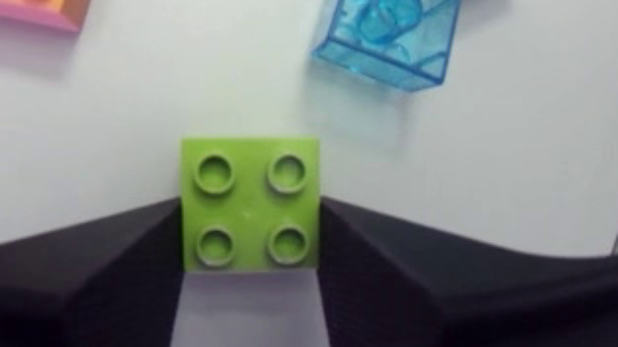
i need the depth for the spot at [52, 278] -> 4.8cm
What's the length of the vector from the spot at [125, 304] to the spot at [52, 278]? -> 1.7cm
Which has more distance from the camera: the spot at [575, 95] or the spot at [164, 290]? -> the spot at [575, 95]
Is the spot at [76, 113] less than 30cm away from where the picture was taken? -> yes
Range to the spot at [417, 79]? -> 10.7cm
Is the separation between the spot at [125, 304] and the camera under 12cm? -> yes
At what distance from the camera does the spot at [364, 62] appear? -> 10.8cm
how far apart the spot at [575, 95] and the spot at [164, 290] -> 14.8cm
